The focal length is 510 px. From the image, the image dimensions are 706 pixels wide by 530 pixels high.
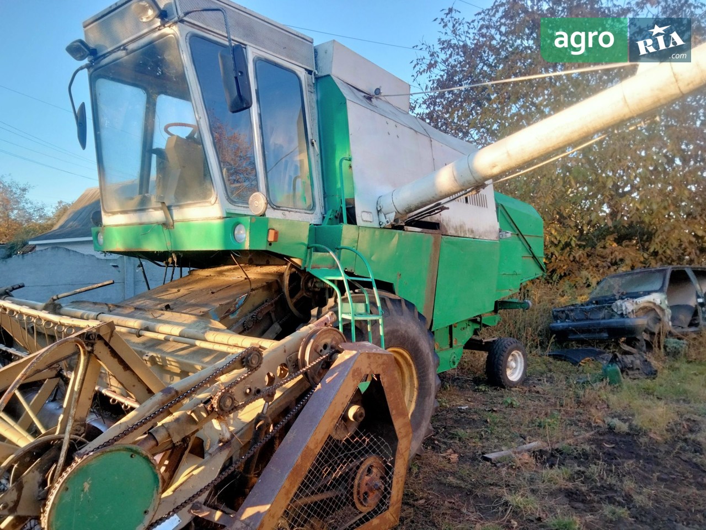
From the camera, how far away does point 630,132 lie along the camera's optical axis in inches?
425

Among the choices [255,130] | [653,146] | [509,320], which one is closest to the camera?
[255,130]

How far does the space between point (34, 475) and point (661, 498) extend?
356 centimetres

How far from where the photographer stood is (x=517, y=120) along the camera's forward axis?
11.8 meters

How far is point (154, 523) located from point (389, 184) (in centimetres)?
320

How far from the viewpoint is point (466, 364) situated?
24.2 ft

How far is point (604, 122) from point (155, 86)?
3.17 m

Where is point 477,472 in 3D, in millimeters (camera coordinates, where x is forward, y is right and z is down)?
(3734, 906, 1506)

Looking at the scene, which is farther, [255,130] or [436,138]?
[436,138]

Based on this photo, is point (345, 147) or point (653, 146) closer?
point (345, 147)

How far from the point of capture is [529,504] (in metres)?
3.20

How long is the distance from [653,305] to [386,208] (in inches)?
212

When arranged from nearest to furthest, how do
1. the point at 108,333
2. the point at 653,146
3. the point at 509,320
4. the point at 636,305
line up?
the point at 108,333, the point at 636,305, the point at 509,320, the point at 653,146

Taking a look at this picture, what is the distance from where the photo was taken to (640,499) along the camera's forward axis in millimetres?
3283

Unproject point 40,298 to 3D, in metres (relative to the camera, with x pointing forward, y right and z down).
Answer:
(9.69, -5.88, 0.63)

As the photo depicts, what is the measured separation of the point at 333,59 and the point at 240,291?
2043 millimetres

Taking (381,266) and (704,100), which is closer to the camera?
(381,266)

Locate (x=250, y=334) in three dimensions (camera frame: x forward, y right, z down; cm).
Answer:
(371, -74, 50)

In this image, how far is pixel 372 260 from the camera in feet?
13.2

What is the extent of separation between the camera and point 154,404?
2125mm

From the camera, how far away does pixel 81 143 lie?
13.8ft

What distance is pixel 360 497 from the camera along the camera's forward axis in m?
2.72

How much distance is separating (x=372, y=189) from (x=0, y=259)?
359 inches
